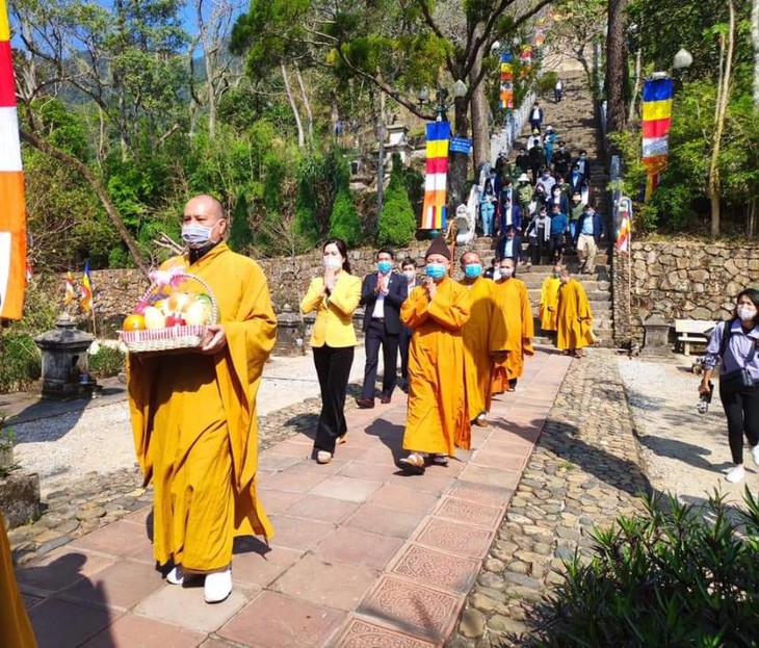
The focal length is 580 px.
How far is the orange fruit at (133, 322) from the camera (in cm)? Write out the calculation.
Edges: (122, 325), (144, 325)
True span ~ 10.0 cm
Apparent span = 144 - 122 = 22 px
Distance from the camera = focal length * true span / apparent span = 580 * 10.0 / 22 = 263.6 cm
